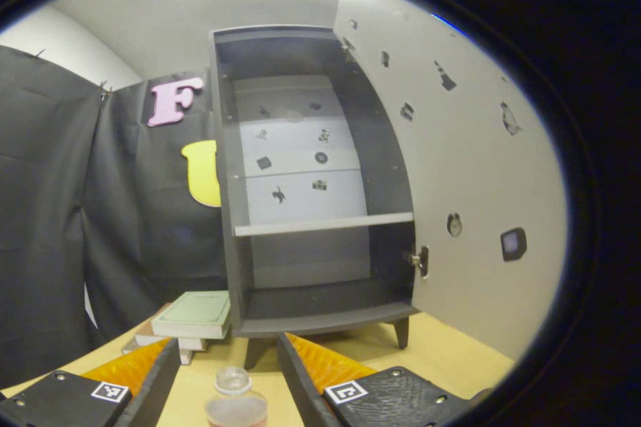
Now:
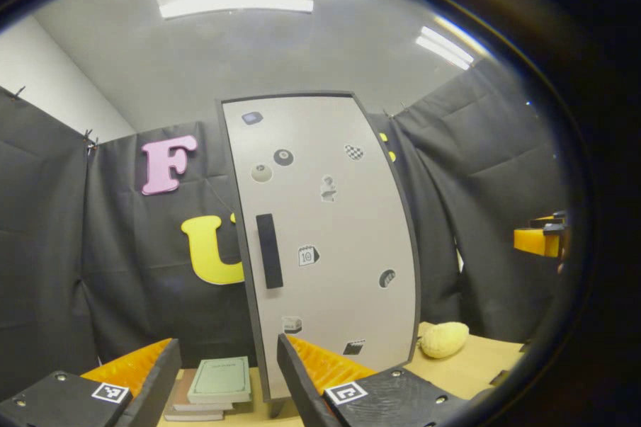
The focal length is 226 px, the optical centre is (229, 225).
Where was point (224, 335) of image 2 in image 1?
[215, 265]
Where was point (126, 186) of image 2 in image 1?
[134, 121]
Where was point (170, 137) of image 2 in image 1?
[178, 79]
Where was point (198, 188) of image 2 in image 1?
[202, 118]
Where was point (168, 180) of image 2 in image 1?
[173, 113]
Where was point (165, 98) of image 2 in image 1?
[182, 55]
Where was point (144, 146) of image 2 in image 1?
[153, 88]
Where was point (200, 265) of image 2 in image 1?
[195, 186]
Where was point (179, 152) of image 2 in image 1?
[186, 91]
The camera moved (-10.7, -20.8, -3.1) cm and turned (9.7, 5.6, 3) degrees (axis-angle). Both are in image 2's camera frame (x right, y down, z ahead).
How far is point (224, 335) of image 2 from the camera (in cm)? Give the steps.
In image 1: (215, 265)
Lens distortion: too large to triangulate
Depth ~ 88.6 cm
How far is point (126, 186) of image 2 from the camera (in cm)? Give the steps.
In image 1: (134, 121)
Lens distortion: too large to triangulate
Depth ~ 110.4 cm
